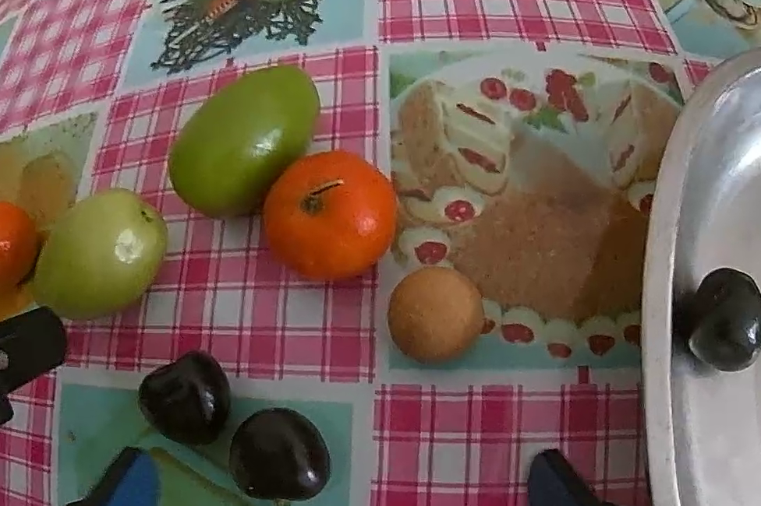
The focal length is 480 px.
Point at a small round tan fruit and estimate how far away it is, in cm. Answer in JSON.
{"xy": [434, 314], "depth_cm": 11.6}
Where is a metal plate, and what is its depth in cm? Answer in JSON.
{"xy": [722, 501], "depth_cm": 10.4}
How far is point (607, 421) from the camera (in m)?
0.120
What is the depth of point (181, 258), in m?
0.160
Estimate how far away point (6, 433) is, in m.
0.164
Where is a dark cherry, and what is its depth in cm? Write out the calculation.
Pixel: (278, 453)
Edge pixels: (228, 454), (329, 454)
Size in the image = 329 - 228 = 101 px
Actual size ≈ 2.7 cm
Distance = focal length · actual size / size in the image = 480 · 2.7 / 101 = 12.8 cm
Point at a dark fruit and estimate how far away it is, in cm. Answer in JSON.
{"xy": [726, 320], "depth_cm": 9.8}
